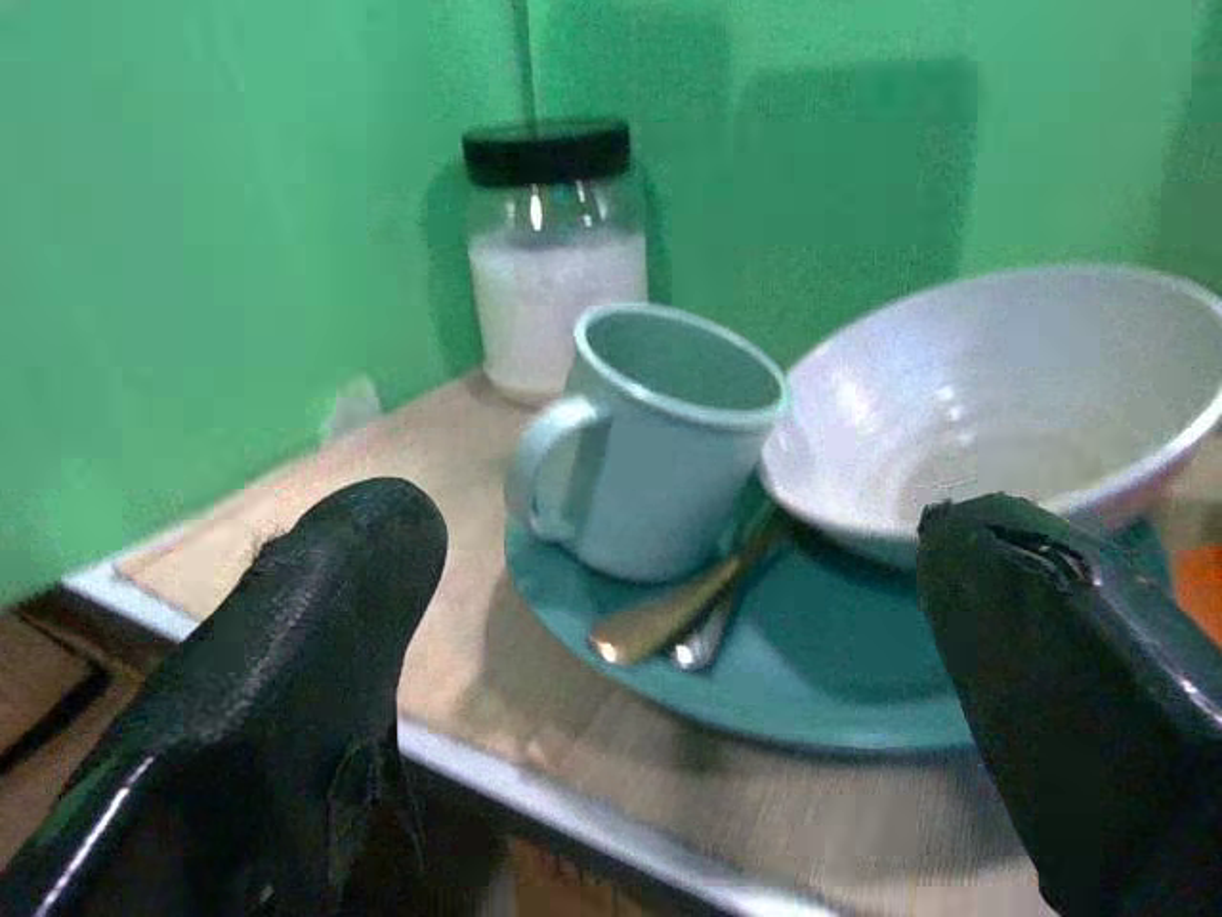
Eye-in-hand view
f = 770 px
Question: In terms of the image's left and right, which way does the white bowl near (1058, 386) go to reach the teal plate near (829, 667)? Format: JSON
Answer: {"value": "left"}

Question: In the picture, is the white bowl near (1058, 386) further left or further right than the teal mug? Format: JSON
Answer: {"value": "right"}

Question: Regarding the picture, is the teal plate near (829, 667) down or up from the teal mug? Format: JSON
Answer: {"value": "down"}

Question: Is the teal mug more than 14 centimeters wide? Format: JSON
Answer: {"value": false}

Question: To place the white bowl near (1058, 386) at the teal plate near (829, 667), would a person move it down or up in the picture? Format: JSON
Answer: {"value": "down"}

